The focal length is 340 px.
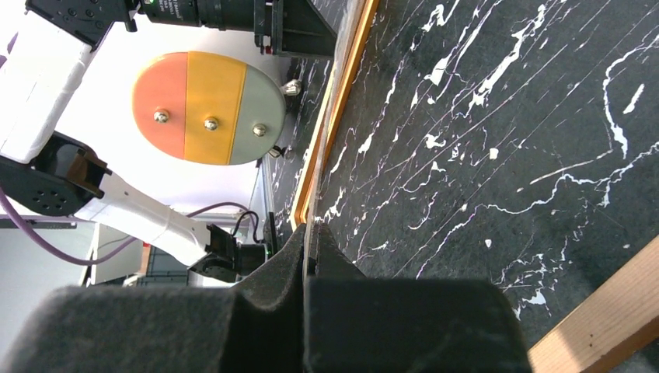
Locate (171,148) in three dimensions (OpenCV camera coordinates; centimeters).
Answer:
(-27.5, -7.1, 58.2)

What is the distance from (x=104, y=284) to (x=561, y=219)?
1.320 meters

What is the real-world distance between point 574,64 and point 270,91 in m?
0.436

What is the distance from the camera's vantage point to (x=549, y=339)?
0.138 metres

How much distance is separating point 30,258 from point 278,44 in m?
3.137

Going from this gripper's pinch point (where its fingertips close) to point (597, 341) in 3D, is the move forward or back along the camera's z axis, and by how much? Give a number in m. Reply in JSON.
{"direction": "back", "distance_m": 0.030}

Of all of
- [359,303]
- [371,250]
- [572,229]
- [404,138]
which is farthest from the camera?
[371,250]

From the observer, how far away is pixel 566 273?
0.142 metres

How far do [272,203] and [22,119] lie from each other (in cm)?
42.1

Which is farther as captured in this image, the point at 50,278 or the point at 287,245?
the point at 50,278

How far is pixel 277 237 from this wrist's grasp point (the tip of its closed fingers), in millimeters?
509

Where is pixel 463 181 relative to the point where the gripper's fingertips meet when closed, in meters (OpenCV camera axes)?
(0.088, -0.023, 0.053)

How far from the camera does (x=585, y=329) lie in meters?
0.124

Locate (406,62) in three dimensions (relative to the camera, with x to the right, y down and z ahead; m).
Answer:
(0.061, -0.102, 0.270)

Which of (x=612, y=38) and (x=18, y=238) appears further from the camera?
(x=18, y=238)

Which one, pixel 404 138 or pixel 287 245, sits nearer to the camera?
pixel 287 245

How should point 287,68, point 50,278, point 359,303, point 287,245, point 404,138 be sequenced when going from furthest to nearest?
point 50,278 → point 287,68 → point 404,138 → point 287,245 → point 359,303

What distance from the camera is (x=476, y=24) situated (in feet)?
0.660

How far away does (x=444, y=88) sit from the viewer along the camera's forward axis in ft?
0.737

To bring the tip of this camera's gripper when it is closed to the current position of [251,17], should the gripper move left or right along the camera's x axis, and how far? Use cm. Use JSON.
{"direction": "left", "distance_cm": 7.1}

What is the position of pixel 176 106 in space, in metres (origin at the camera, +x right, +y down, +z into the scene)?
(-0.236, -0.129, 0.515)

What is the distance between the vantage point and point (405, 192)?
0.845 ft

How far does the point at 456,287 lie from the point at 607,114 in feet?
0.473

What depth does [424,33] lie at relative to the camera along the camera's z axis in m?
0.251

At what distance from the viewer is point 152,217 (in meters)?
0.508

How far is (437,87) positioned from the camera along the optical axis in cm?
23.2

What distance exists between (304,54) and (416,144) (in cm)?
17.9
